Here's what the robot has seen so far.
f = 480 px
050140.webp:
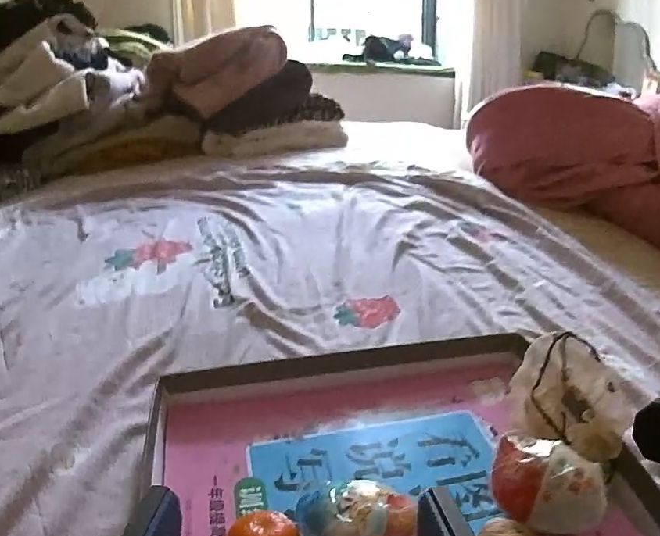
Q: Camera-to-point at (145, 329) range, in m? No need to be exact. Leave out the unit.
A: 0.44
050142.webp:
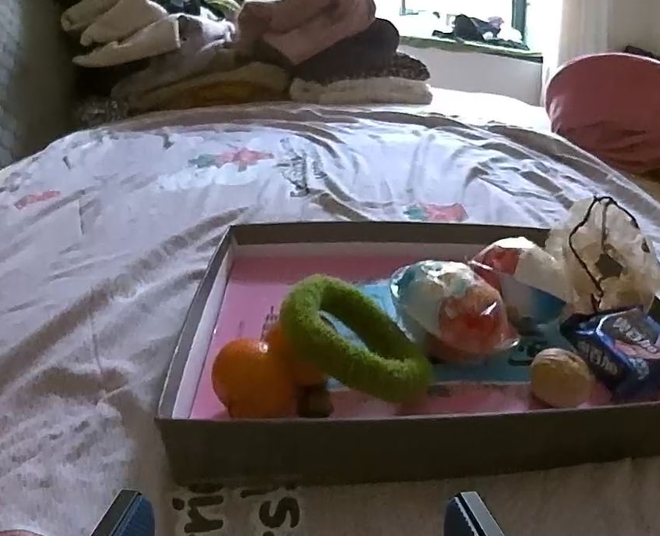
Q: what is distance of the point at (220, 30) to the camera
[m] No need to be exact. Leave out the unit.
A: 1.30
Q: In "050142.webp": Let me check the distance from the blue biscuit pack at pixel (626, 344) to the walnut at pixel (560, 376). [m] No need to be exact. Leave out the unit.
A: 0.06
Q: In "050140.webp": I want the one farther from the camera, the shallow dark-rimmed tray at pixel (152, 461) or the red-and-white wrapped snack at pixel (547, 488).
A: shallow dark-rimmed tray
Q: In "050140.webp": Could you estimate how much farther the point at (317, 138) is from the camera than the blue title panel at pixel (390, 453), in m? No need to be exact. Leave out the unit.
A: 0.94
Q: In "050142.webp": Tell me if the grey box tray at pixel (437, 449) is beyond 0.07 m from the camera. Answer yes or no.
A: yes
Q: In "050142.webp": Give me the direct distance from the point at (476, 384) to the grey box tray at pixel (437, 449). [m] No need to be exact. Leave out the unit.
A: 0.07
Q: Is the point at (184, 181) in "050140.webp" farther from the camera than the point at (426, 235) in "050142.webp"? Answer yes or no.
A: yes
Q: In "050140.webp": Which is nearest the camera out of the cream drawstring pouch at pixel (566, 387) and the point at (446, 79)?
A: cream drawstring pouch at pixel (566, 387)
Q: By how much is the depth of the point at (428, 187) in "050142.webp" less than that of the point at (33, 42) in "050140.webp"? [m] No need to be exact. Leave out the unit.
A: 0.46
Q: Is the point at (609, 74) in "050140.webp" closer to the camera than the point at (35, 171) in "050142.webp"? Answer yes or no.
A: no
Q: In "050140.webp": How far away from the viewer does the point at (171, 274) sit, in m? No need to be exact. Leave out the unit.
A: 0.53
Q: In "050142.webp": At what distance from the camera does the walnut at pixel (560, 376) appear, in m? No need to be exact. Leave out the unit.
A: 0.21
